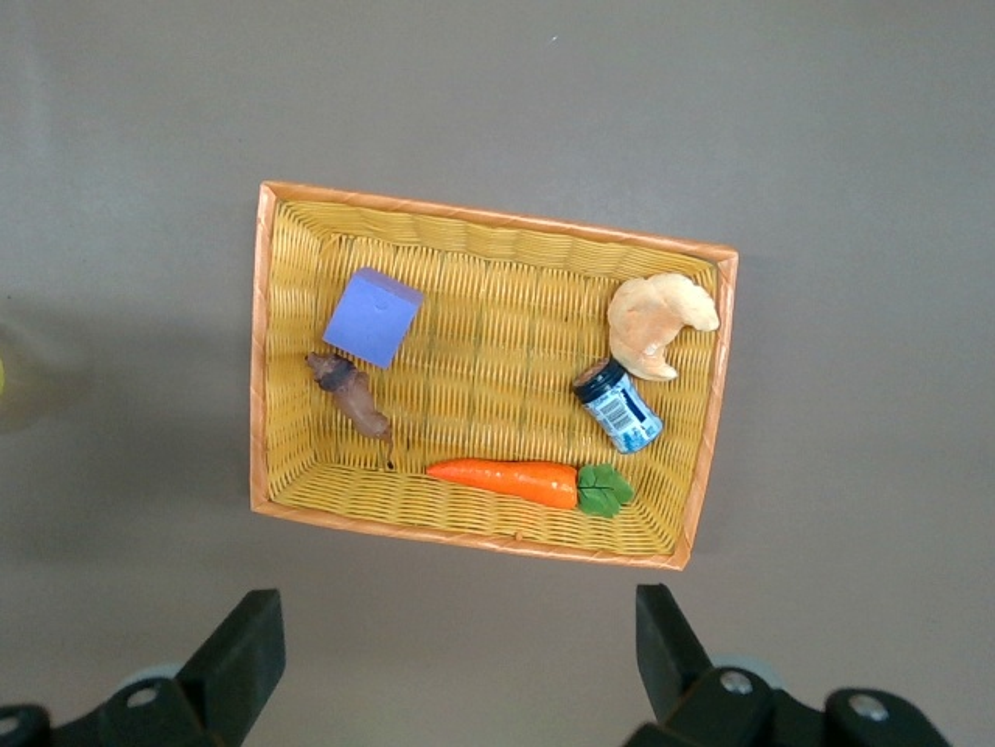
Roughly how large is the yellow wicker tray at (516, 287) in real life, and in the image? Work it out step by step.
True size ≈ 39.3 cm
Edge pixels: (252, 347), (719, 413)
Size in pixels = √((719 − 252)² + (413 − 347)²) = 472 px
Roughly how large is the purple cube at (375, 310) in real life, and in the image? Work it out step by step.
True size ≈ 7.1 cm
Edge pixels: (354, 354), (391, 279)
Size in pixels = √((391 − 354)² + (354 − 279)²) = 84 px
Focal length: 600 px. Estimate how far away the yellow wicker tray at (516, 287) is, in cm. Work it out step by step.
Distance = focal length × true size ÷ size in pixels = 600 × 39.3 ÷ 472 = 50.0 cm
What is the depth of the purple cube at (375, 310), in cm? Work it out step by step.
Distance = focal length × true size ÷ size in pixels = 600 × 7.1 ÷ 84 = 50.7 cm
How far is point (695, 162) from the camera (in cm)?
53.6
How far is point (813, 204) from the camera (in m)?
0.541
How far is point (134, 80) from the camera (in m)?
0.525
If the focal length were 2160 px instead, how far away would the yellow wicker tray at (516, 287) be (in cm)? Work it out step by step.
Distance = focal length × true size ÷ size in pixels = 2160 × 39.3 ÷ 472 = 179.8 cm
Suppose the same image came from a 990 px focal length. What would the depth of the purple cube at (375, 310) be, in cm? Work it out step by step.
Distance = focal length × true size ÷ size in pixels = 990 × 7.1 ÷ 84 = 83.7 cm
